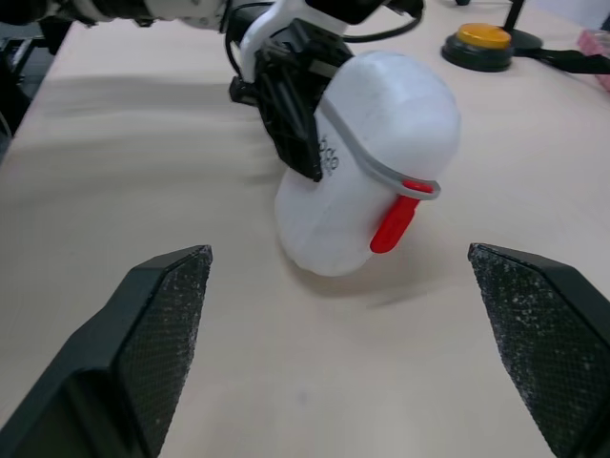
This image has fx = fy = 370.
In terms of distance from the camera, by what margin does the point at [515, 59] exceed the point at [289, 178]? Answer in cm.
=> approximately 28.4 centimeters
The point at [535, 320] further away than the point at [475, 73]? Reply YES or NO.
=> NO
How far is the point at [172, 309] from me, looking through this camera? Answer in cm.
=> approximately 7.4 centimeters
What's the depth of the point at [559, 284] in this frame? Answer in cm.
=> approximately 7.0 centimeters
What is the depth value of the point at [311, 24]? Answer in cm.
=> approximately 20.9 centimeters
If you stretched a string from the point at [289, 178] straight to the point at [559, 284], how long would it be? Answer in cm.
=> approximately 14.6 centimeters
